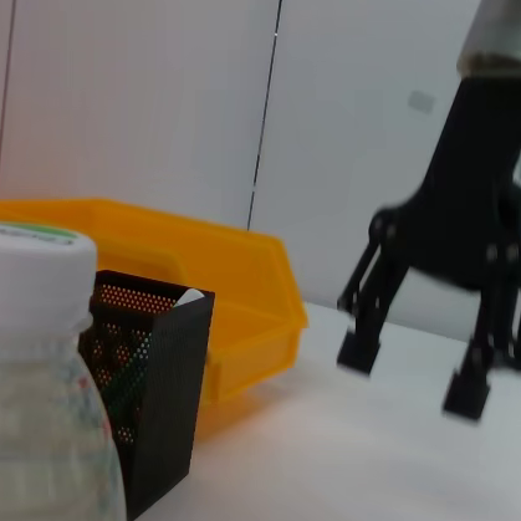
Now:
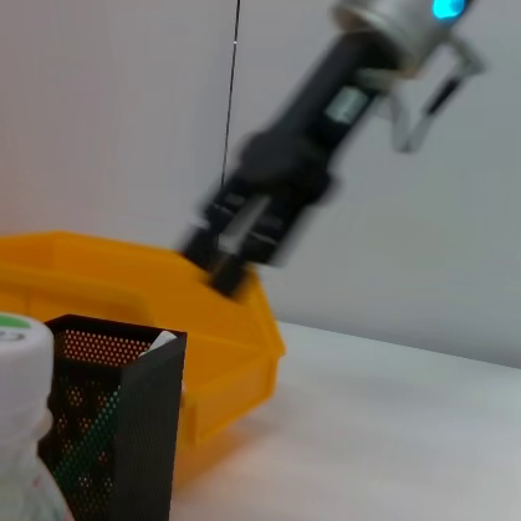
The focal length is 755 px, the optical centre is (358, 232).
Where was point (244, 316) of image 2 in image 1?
[270, 287]
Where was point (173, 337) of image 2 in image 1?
[201, 296]
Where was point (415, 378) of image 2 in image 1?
[434, 362]
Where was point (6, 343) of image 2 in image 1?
[57, 245]
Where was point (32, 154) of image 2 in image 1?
[79, 123]
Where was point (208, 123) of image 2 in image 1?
[246, 105]
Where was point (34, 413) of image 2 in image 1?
[77, 311]
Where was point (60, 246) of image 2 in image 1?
[100, 212]
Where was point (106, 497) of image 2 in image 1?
[132, 437]
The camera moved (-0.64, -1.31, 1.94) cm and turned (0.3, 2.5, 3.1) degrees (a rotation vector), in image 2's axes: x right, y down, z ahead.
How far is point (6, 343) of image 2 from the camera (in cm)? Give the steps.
Same point in image 1: (57, 245)
Lens distortion: small
Without the rotation = (57, 245) rotated by (-0.3, -2.5, -3.1) degrees = (19, 267)
Shift in y = 267 − 343 = -76 px
Pixels from centre = 267 − 232 = 35 px
Depth = (focal length × move down − pixels from centre × move ahead) ÷ shift = (755 × (-1.31) − 35 × 1.94) ÷ (-76) = (-989.05 − 67.9) ÷ (-76) = -1056.95 ÷ (-76) = 13.9 cm
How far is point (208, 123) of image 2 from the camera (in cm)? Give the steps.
Same point in image 1: (246, 105)
Lens distortion: small
Without the rotation = (246, 105) rotated by (-0.3, -2.5, -3.1) degrees = (206, 115)
Shift in y = 115 − 123 = -8 px, too small to triangulate
Estimated depth ≈ 88.9 cm
